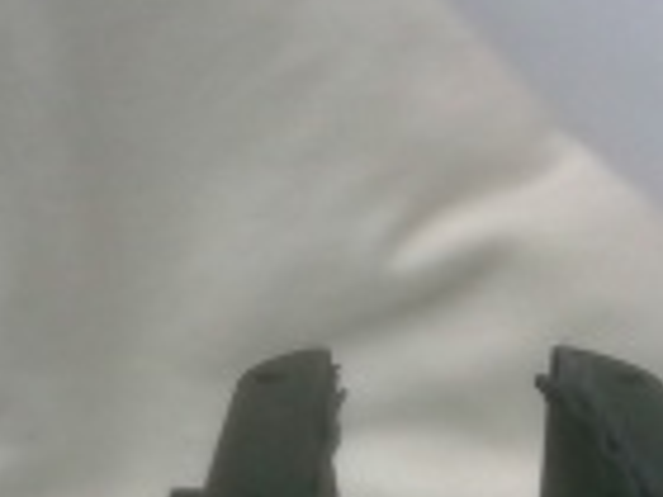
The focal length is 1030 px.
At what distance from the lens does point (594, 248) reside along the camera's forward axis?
191 mm

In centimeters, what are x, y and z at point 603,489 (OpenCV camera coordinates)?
(2.2, 2.0, 8.2)

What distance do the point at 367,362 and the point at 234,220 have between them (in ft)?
0.135

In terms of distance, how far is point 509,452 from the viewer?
17.2cm

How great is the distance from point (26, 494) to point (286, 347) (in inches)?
2.23

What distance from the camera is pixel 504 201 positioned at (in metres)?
0.202

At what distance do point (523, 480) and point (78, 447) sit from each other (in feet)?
0.281

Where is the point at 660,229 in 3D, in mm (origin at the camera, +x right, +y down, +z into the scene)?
(62, -3, 194)

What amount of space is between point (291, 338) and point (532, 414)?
50 millimetres

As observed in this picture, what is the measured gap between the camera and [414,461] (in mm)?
176

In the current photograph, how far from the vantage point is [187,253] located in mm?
209

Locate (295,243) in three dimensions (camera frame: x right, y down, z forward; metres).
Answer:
(-0.007, 0.000, 0.205)

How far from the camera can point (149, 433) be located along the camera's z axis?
196mm

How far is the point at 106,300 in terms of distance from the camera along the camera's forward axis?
0.208 m

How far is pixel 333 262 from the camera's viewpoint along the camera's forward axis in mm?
202

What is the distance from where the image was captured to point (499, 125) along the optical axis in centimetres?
20.7
